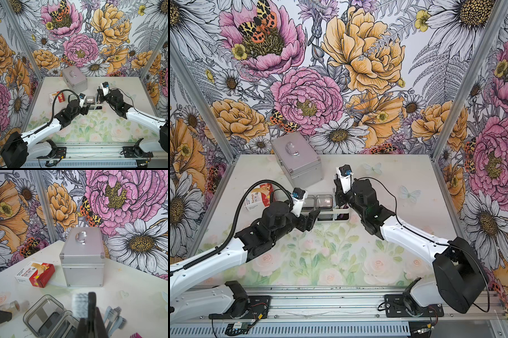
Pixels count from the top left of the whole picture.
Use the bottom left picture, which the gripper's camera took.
What's the camera's distance to the small bottle @ (14,305)?
Roughly 32.9 centimetres.
is the camera less than 20 centimetres away from the surface at (132,202)
No.
Find the depth of the surface at (68,219).
Roughly 63.1 centimetres.
The surface at (27,225): how much farther than the surface at (46,268)?
Roughly 17.0 centimetres.
Please identify which of the surface at (16,220) and the surface at (97,189) is nearest the camera.
The surface at (97,189).
